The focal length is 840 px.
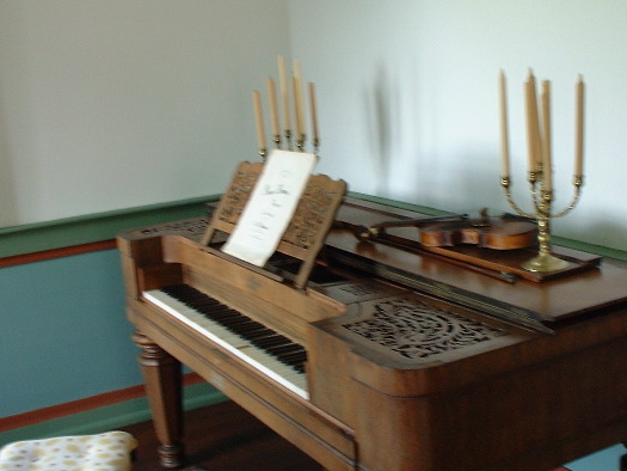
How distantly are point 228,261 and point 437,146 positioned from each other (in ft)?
2.75

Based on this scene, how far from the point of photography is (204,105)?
3321 millimetres

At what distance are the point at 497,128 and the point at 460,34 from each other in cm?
32

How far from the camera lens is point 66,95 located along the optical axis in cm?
305

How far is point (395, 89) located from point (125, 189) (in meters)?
1.11

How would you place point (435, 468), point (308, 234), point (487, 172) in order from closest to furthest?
point (435, 468)
point (308, 234)
point (487, 172)

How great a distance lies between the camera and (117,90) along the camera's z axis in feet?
10.3

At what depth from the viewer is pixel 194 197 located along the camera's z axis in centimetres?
335

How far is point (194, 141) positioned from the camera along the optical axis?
3322 mm

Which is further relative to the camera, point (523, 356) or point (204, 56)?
point (204, 56)

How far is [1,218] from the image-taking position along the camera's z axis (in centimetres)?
300

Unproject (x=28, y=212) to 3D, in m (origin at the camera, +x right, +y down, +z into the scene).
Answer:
(-1.02, -0.08, 3.05)

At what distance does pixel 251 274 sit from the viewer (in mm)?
2176

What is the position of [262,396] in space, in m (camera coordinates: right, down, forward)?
(-0.12, 0.37, 1.96)

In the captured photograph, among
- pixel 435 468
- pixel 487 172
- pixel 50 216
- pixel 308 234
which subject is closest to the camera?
pixel 435 468

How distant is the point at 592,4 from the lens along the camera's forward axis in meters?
2.10

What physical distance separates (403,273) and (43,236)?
5.32ft

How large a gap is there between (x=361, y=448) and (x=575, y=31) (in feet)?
4.05

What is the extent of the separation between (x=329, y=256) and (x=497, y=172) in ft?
2.01

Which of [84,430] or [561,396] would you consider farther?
[84,430]

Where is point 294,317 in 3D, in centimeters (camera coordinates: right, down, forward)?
(-5, 20, 207)

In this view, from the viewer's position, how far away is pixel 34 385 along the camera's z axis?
123 inches

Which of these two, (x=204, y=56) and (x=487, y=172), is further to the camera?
(x=204, y=56)
